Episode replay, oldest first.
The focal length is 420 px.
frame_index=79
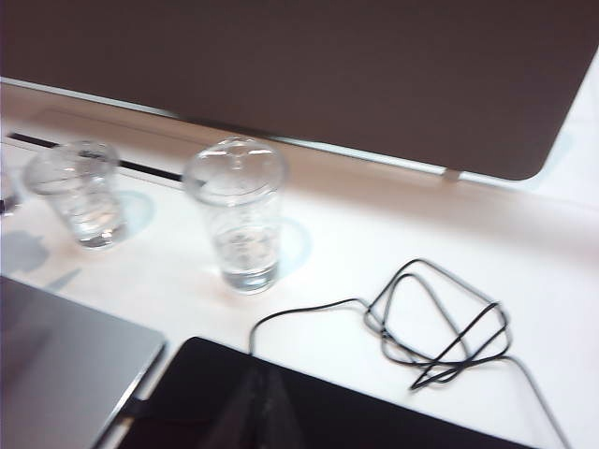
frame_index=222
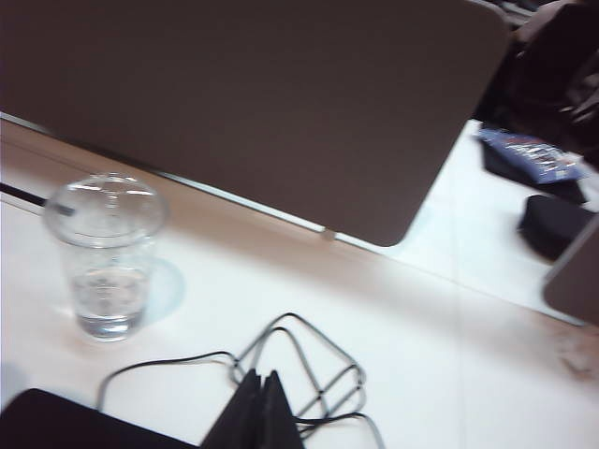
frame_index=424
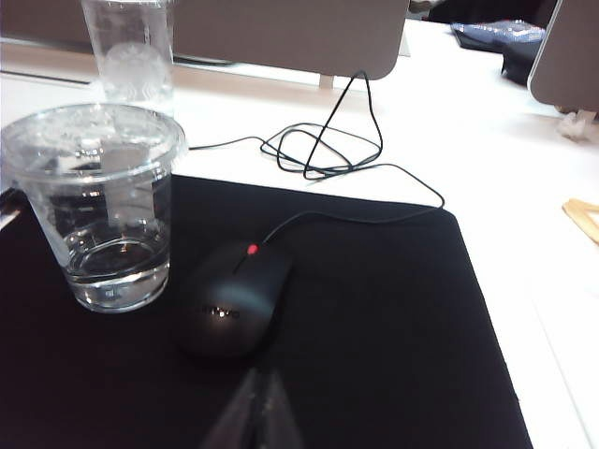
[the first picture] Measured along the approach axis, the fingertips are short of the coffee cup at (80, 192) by 0.332 m.
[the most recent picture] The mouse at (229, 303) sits 0.245 m from the camera.
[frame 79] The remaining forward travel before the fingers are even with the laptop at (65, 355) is 0.204 m.
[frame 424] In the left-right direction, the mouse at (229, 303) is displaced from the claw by 0.037 m to the left.
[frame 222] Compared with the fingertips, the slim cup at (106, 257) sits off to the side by 0.154 m to the left.
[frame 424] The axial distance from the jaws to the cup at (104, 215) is 0.124 m.
